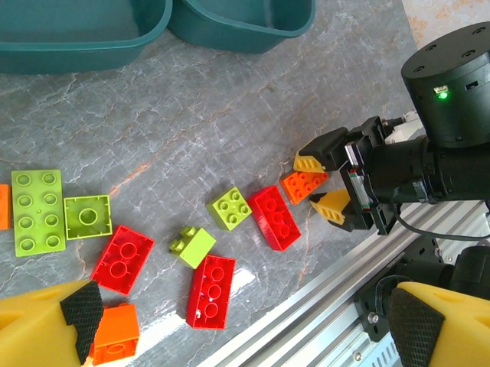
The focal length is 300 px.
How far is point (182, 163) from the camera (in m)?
0.295
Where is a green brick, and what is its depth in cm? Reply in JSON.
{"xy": [36, 189], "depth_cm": 22.5}
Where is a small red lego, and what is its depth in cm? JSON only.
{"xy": [121, 261], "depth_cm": 23.7}
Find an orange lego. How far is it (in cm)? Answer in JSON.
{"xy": [298, 185], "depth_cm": 35.2}
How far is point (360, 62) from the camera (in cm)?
45.2
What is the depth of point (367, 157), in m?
0.274
